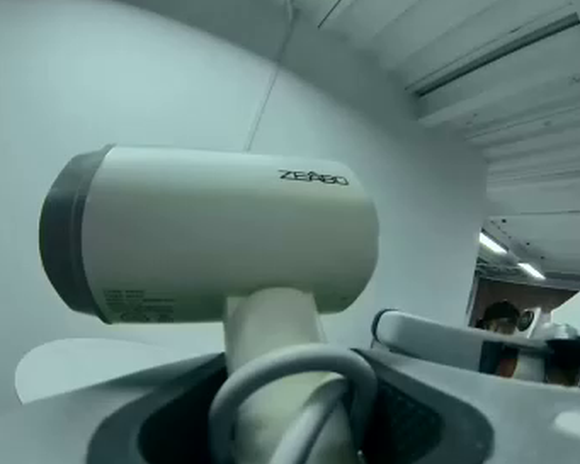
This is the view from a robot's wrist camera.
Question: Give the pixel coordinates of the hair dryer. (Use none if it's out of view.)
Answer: [213, 233]

